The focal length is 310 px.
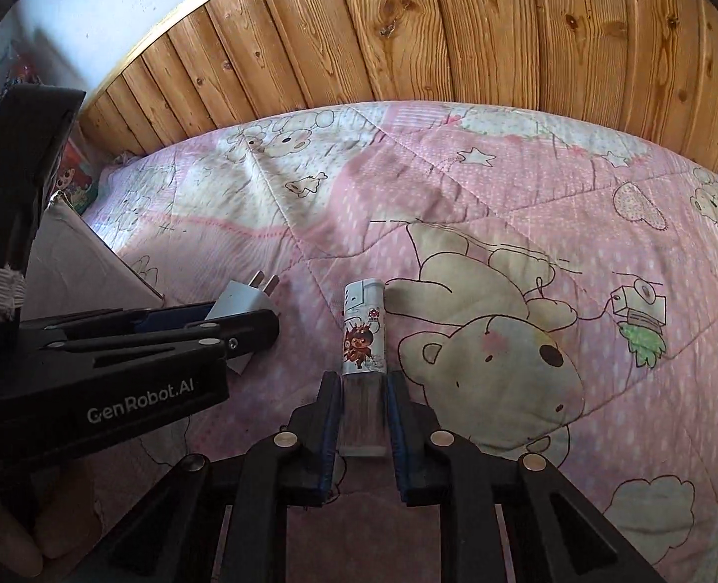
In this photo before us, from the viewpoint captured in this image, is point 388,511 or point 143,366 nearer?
point 143,366

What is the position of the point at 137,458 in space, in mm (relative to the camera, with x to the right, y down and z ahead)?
(-136, 100, 129)

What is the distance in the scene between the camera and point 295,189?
0.749 feet

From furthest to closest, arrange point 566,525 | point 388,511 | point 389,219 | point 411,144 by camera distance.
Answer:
point 411,144 > point 389,219 > point 388,511 > point 566,525

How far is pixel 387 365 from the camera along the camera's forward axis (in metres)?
0.129

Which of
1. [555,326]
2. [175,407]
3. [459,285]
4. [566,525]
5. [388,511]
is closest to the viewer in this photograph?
[566,525]

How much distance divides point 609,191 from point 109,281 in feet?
1.126

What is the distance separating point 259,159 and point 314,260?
0.597 feet

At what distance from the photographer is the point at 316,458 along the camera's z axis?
73 millimetres

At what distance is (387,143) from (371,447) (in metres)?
0.228

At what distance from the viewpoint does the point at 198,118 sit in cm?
39.6

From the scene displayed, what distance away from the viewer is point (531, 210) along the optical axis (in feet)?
0.521

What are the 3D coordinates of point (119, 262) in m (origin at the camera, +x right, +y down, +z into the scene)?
(-0.160, -0.021, 0.158)

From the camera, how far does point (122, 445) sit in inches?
5.37

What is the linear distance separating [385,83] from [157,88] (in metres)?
0.397

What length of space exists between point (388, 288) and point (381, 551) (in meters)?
0.120

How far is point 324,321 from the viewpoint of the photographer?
0.490ft

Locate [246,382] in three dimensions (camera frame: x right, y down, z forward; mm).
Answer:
(-57, 45, 142)

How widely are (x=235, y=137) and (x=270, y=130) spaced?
0.062 metres

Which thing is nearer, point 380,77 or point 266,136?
point 380,77

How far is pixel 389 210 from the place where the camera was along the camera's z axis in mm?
184

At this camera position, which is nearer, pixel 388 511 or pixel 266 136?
pixel 388 511

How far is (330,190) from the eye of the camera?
214 millimetres
